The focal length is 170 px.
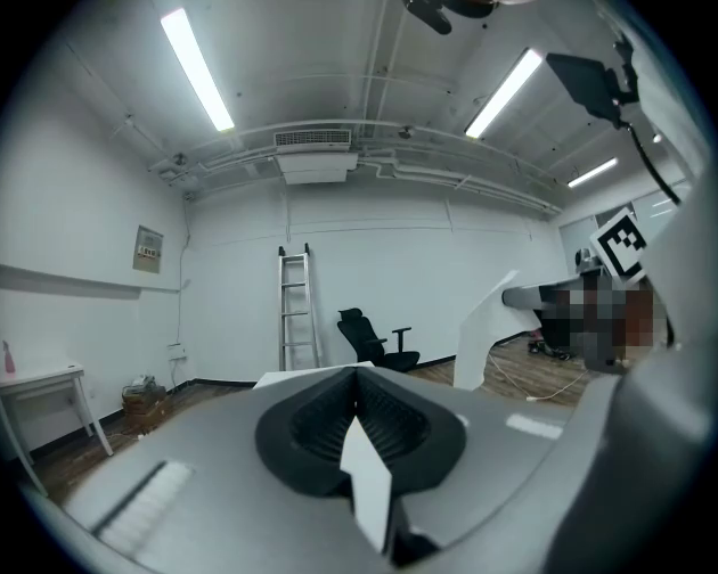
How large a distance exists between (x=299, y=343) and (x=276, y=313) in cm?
48.4

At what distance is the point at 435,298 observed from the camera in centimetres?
226.6

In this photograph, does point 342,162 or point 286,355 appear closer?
point 342,162

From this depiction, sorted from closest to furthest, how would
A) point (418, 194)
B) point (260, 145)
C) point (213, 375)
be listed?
point (260, 145) < point (213, 375) < point (418, 194)

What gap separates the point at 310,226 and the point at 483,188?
8.849 feet

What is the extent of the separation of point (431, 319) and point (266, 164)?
10.346ft

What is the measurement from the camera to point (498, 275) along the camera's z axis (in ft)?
8.139

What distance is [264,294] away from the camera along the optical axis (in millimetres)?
1954

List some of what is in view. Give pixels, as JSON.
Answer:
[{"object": "thin white strip", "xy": [365, 473]}]

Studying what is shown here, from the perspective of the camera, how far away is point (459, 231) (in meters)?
2.425

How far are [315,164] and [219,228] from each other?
1.566 m

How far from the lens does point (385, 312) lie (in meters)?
2.156

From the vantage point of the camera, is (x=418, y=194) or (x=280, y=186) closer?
(x=280, y=186)

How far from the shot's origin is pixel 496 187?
2079 millimetres

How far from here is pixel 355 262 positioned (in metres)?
2.153

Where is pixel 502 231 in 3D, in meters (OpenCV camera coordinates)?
(2.668, -1.025, 2.594)

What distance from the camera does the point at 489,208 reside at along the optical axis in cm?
259.3

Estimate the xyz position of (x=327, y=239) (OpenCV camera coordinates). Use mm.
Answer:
(-400, -607, 2128)
